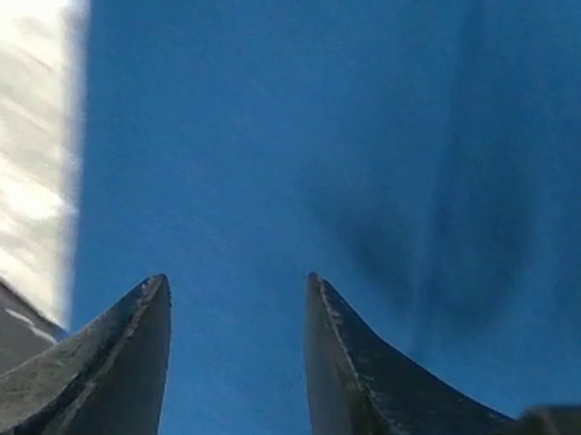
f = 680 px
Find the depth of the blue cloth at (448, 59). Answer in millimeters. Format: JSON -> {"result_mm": 187}
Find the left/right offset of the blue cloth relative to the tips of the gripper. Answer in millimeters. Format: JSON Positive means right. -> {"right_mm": 57}
